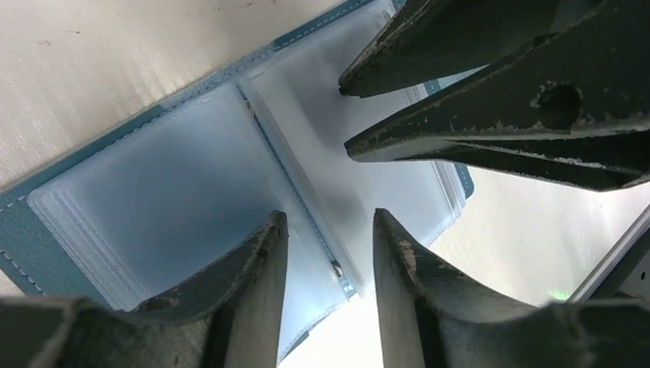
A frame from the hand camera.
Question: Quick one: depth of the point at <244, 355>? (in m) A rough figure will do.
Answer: 0.07

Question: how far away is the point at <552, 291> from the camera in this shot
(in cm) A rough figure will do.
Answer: 26

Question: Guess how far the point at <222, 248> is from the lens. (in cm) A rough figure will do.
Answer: 15

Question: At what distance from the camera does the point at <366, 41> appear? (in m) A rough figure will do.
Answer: 0.16

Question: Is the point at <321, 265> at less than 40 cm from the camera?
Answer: Yes.

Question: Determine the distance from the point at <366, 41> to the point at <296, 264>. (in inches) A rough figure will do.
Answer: 3

